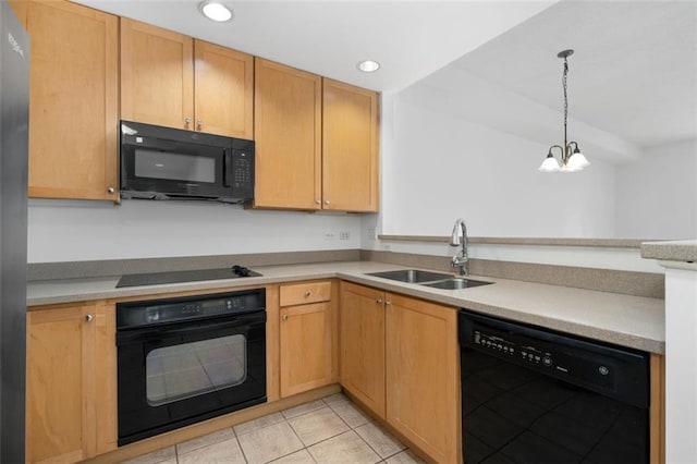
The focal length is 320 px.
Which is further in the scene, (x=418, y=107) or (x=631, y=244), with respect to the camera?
(x=418, y=107)

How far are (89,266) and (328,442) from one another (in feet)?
5.70

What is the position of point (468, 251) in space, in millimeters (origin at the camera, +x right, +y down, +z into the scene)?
(775, 123, 2049)

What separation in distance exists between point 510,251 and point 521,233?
10.2ft

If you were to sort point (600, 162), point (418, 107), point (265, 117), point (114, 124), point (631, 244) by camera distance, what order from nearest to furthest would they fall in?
point (631, 244)
point (114, 124)
point (265, 117)
point (418, 107)
point (600, 162)

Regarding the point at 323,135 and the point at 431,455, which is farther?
the point at 323,135

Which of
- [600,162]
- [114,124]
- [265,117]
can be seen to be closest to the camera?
[114,124]

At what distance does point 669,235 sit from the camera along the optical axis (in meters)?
5.89

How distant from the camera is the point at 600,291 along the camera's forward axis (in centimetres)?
142

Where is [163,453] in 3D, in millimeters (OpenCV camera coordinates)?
(-971, 1165, 1674)

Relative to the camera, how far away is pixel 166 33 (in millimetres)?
1885

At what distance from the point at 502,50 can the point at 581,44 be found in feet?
1.97

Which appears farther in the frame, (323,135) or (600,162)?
(600,162)

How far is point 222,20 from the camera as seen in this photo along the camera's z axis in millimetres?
1786

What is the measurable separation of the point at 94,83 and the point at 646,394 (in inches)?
103

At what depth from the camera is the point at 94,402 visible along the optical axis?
1.50 metres

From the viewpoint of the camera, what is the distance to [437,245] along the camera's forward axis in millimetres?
2285

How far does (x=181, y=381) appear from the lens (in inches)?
67.3

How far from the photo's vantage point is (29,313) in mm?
1367

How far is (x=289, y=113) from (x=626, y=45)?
2.79 m

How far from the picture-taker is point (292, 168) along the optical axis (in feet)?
7.72

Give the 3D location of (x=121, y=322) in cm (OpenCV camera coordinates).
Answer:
(-110, 44, 155)

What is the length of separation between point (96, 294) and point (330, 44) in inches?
75.3
